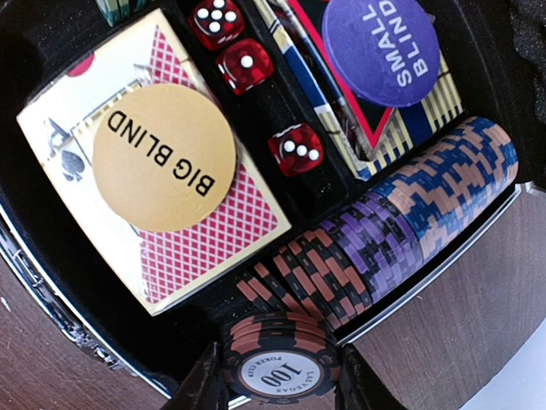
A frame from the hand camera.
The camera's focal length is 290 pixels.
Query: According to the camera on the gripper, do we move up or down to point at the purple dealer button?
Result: up
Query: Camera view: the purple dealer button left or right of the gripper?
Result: right
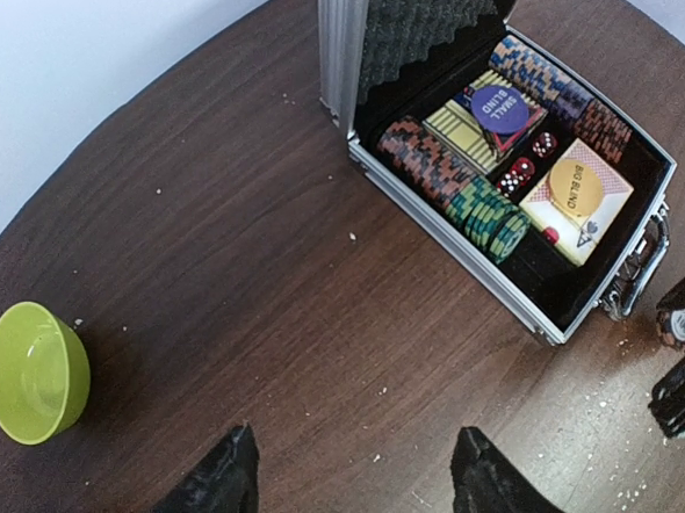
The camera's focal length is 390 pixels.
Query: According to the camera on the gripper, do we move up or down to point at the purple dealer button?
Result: up
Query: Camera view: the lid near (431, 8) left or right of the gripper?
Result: right
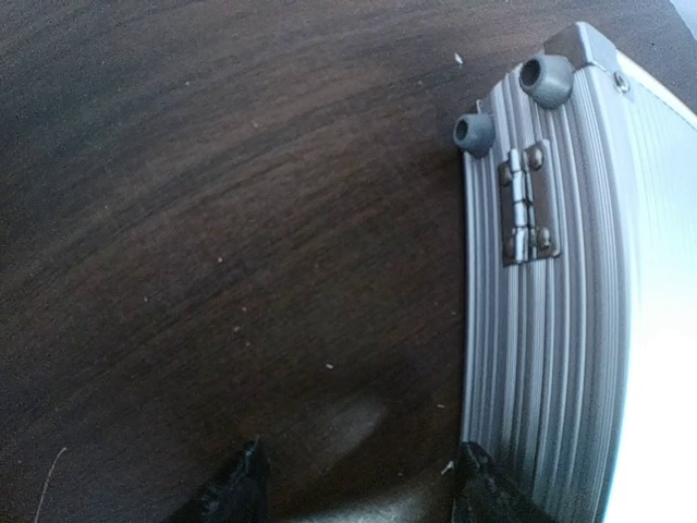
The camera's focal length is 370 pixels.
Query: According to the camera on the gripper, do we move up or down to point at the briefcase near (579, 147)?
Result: up
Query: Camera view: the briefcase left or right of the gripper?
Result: right
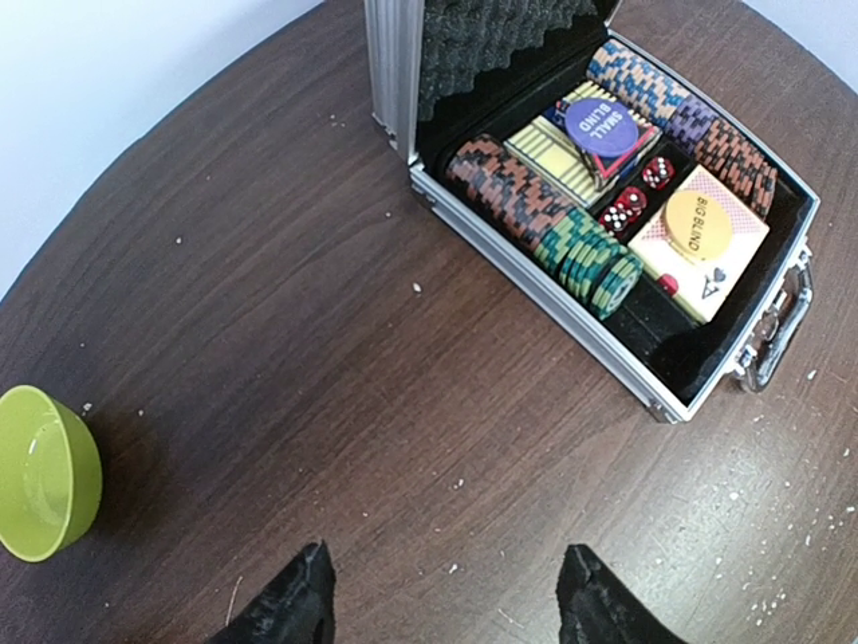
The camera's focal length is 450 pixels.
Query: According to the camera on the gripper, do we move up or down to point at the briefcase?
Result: up
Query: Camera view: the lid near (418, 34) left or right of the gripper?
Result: left
